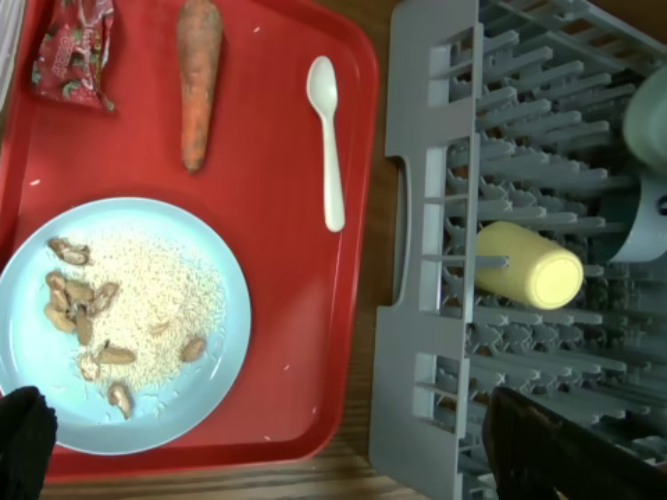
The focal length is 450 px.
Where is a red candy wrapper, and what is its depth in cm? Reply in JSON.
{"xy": [68, 67], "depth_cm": 30.7}
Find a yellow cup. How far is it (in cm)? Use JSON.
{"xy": [541, 277], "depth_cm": 39.3}
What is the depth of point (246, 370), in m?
0.39
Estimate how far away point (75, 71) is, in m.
0.31
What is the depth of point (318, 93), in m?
0.41
